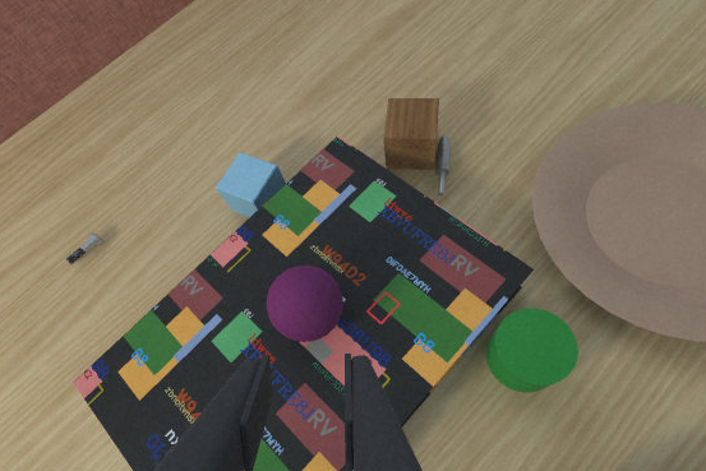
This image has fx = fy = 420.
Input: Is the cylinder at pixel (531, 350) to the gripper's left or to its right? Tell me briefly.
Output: For alignment with the cylinder at pixel (531, 350), the direction of travel is right.
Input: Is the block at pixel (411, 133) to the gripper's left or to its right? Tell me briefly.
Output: For alignment with the block at pixel (411, 133), the direction of travel is right.
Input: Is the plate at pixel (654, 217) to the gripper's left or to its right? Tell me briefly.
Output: For alignment with the plate at pixel (654, 217), the direction of travel is right.
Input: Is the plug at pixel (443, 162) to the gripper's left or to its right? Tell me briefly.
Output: For alignment with the plug at pixel (443, 162), the direction of travel is right.
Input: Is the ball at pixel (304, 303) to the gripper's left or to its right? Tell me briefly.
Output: For alignment with the ball at pixel (304, 303), the direction of travel is left.
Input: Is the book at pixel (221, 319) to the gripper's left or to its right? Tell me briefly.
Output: For alignment with the book at pixel (221, 319), the direction of travel is left.
